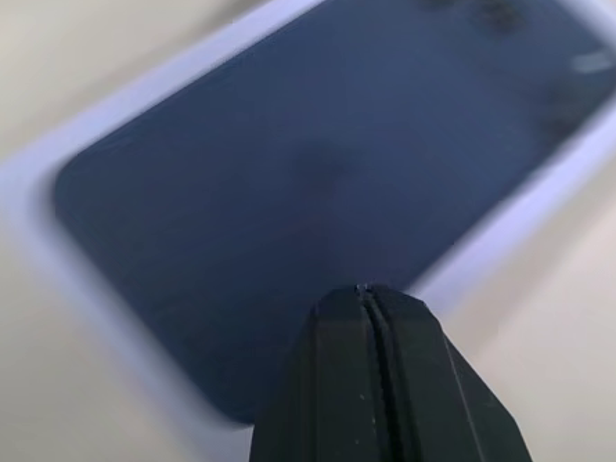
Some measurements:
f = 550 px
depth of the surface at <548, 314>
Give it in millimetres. The surface at <548, 314> has a depth from the camera of 143mm.
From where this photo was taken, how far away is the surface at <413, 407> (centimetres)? The estimated depth of the surface at <413, 407> from the camera is 6.2cm.
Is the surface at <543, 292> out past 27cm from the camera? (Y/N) N
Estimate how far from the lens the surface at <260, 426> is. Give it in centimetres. From the viewpoint of this photo, the surface at <260, 426> is 6.7cm away.
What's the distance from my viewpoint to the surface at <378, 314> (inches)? The surface at <378, 314> has a depth from the camera of 3.1in.
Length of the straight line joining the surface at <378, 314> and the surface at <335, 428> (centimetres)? A straight line from the surface at <378, 314> to the surface at <335, 428> would be 2.2cm long.
